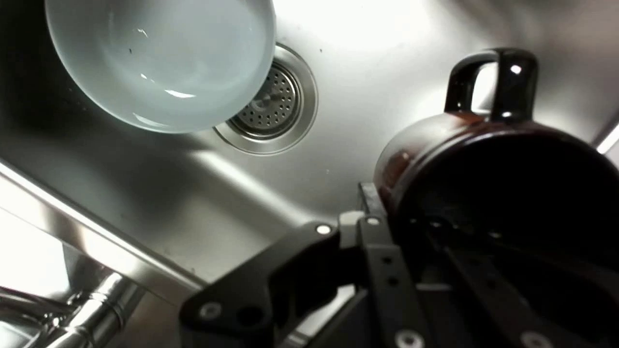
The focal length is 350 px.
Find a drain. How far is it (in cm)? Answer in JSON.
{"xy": [269, 126], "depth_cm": 38.3}
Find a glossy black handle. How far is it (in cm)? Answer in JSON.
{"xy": [514, 110], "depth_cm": 13.7}
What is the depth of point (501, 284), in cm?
9.1
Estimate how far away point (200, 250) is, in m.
0.422
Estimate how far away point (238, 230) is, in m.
0.414
